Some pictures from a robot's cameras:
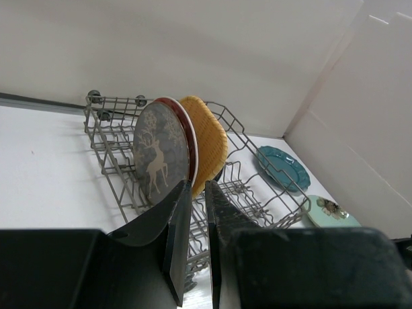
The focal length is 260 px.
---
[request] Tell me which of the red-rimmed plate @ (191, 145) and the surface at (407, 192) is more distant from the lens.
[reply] the surface at (407, 192)
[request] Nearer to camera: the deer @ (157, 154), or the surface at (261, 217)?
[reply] the deer @ (157, 154)
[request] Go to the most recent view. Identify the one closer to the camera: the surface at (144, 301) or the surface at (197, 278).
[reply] the surface at (144, 301)
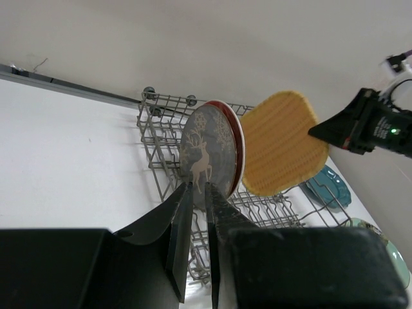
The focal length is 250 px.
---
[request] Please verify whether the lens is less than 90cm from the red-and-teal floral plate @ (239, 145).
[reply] yes
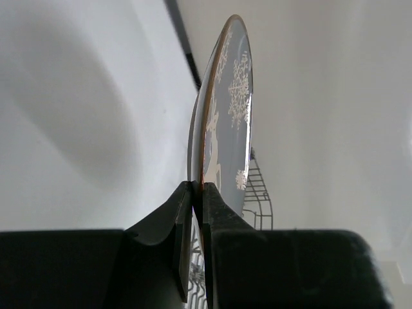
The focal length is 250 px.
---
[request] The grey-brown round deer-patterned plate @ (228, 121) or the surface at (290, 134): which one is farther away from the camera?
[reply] the surface at (290, 134)
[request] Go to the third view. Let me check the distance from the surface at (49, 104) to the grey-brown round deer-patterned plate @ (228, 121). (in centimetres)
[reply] 15.4cm
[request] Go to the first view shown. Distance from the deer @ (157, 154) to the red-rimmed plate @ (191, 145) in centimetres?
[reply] 8.6cm
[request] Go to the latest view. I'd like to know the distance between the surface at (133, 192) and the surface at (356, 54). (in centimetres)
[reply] 48.4cm
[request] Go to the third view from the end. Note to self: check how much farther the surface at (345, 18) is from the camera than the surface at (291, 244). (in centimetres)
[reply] 82.4cm
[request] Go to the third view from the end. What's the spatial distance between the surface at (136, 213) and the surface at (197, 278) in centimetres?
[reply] 17.1cm
